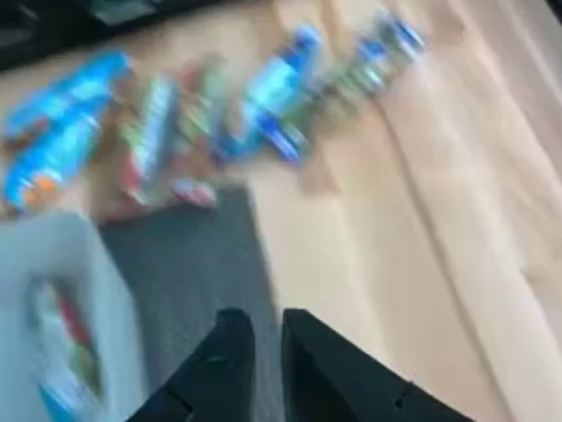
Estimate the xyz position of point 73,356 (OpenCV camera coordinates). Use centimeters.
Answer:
(-12.5, 8.7, 34.9)

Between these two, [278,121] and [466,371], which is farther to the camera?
[278,121]

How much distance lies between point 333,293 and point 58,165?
221 millimetres

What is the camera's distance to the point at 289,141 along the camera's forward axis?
41.7 cm

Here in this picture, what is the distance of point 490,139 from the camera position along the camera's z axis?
407 millimetres

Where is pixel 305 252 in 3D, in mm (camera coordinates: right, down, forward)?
(15, 26, 384)

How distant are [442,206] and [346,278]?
7.6 centimetres

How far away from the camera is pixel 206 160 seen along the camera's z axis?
400mm

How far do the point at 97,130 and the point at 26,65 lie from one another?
126 millimetres

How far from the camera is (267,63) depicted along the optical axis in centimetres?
47.0

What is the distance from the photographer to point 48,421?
345 mm

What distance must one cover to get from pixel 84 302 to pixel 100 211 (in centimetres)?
7.3

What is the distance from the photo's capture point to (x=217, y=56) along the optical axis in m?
0.45

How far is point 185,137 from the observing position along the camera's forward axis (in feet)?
1.36

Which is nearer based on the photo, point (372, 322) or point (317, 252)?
point (372, 322)

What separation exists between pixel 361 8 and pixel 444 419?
1.488ft

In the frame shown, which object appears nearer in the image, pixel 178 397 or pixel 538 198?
pixel 178 397

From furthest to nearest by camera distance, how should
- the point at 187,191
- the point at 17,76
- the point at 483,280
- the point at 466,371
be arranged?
1. the point at 17,76
2. the point at 187,191
3. the point at 483,280
4. the point at 466,371

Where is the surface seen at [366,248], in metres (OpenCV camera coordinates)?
(0.052, 0.024, 0.380)

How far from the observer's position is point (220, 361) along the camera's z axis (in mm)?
81

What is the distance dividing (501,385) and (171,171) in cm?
25.2

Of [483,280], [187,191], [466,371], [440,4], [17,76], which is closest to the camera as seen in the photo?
[466,371]

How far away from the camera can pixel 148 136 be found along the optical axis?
42.5 cm
